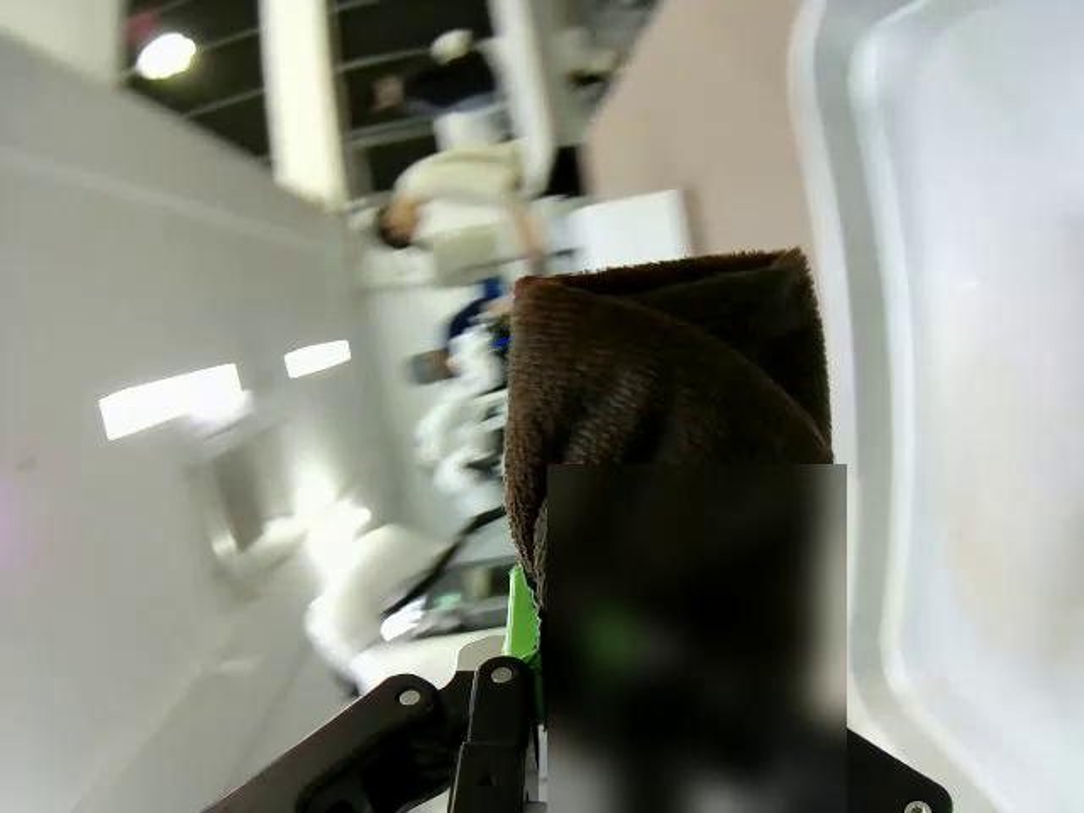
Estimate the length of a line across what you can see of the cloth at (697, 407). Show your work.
True size ≈ 7.3 cm
Opposite edges: (507, 431), (828, 391)
Size in pixels = √((828 - 507)² + (431 - 391)²) = 323 px
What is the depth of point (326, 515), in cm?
391.3
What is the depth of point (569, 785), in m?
0.084
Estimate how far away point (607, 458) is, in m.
0.124
